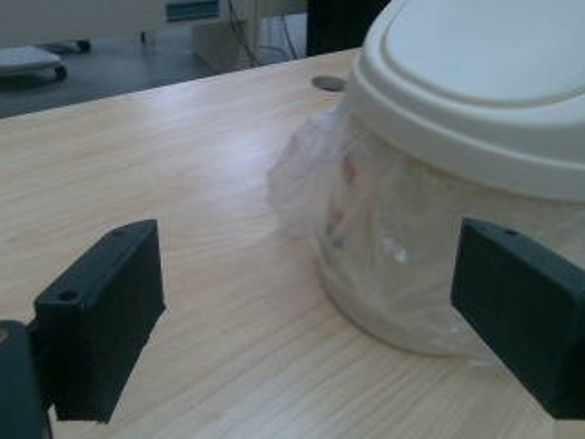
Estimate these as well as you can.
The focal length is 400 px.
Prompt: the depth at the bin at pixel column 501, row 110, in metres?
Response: Around 0.14 metres.

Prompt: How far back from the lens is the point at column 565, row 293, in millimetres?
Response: Around 69 millimetres.

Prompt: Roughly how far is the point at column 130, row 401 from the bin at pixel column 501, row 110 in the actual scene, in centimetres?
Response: Around 21 centimetres.

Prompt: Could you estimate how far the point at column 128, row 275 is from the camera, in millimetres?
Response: Around 76 millimetres.

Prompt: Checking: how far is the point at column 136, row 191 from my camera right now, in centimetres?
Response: Around 32 centimetres.

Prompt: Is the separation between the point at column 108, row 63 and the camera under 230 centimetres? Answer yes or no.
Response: Yes.

